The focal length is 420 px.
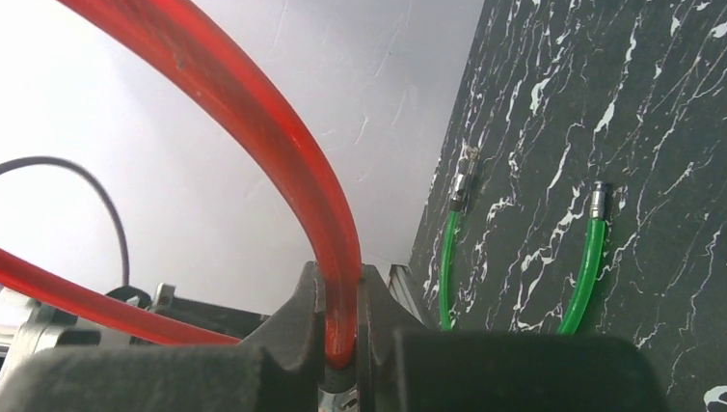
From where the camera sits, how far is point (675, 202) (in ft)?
0.96

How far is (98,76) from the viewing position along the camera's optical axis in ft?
2.32

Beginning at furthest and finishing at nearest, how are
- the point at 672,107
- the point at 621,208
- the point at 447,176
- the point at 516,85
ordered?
the point at 447,176 > the point at 516,85 > the point at 621,208 > the point at 672,107

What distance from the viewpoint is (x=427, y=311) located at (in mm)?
689

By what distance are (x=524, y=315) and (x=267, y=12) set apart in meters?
0.62

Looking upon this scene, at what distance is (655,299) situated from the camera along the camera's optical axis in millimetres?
294

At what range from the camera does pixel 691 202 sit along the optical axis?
28.3cm

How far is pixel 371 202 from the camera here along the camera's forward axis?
844mm

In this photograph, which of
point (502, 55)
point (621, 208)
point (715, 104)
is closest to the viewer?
point (715, 104)

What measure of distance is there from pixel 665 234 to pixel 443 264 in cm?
36.5

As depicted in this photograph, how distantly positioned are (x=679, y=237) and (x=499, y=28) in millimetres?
432

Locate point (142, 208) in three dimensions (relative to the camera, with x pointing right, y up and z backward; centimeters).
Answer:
(-42.9, -0.6, -79.5)

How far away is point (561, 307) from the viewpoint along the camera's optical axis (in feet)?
1.26

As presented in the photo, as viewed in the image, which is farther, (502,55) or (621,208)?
(502,55)

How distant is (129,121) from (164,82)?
0.315ft

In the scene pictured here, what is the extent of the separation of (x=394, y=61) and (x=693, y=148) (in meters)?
0.55

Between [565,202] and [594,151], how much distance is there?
0.05 m

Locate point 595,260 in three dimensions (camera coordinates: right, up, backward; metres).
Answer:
(0.191, -0.045, -0.347)

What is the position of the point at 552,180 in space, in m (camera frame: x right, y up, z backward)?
(0.194, 0.025, -0.432)

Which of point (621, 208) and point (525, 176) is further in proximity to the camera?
point (525, 176)

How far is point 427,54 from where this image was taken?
763mm

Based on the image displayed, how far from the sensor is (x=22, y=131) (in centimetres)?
72.1

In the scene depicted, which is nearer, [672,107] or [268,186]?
[672,107]
